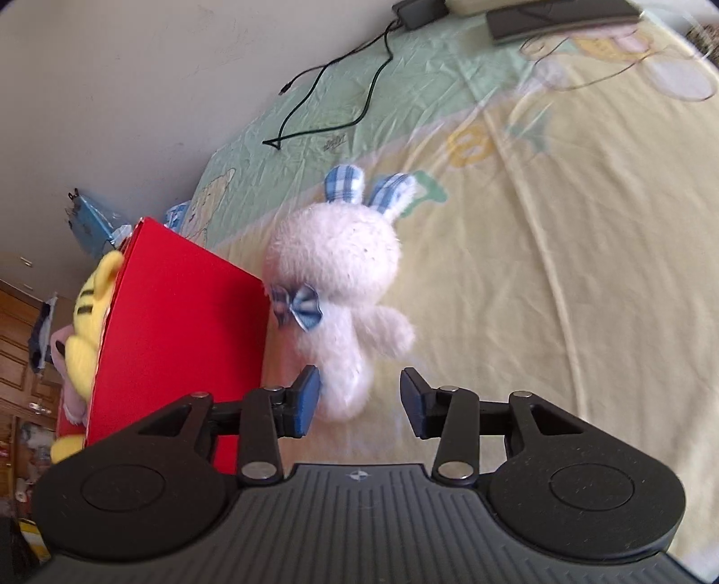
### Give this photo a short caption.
Plush toy lying near the gripper

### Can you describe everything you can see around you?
My open black gripper is over a pale yellow and green printed sheet, where a light pink plush toy with checked ears and a bow lies beside a red box-like object. Yellow and pink soft toys are at the left, and a black cable and a dark flat object are towards the top. A wooden door is visible in the background at the lower left.

### What's the depth to the red box at (179, 324)?
0.208 m.

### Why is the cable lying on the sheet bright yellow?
It isn't; the cable is black.

### Depth of the spot at pixel (217, 295) from the viewer?
About 0.241 m from the camera.

### Is the spot at pixel (289, 149) at a shallower depth than the spot at pixel (134, 152)? True or false?
True.

